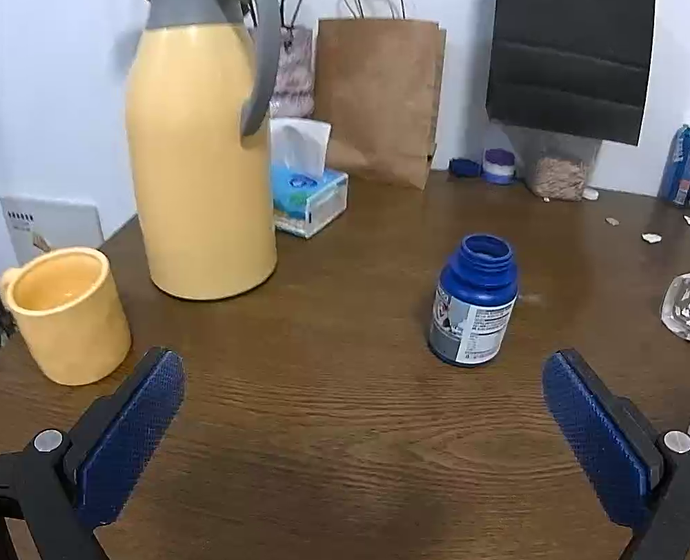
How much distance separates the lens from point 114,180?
0.85 m

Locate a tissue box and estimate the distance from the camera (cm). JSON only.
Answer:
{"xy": [308, 197], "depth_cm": 47.5}

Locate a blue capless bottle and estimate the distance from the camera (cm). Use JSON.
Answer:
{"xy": [474, 299], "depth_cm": 29.9}

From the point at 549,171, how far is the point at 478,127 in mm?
155

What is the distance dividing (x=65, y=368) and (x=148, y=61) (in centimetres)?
25.4

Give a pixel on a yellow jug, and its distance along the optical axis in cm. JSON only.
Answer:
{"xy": [201, 137], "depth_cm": 30.9}

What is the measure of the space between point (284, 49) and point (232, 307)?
0.40m

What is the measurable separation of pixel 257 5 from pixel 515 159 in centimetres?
57.2

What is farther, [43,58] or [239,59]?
[43,58]

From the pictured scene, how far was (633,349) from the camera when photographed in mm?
344

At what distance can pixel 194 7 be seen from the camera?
10.66 inches

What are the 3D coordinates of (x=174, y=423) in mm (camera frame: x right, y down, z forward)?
(-122, 105, 277)

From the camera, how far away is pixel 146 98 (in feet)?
0.96

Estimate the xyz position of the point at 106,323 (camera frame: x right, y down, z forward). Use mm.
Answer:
(-185, 39, 294)

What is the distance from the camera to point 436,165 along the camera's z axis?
0.74m

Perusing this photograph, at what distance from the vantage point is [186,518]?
0.22 metres

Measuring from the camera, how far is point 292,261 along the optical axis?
0.46 m

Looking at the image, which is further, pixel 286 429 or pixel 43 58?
pixel 43 58

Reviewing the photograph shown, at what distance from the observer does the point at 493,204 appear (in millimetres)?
616

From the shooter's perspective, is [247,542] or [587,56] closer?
[247,542]
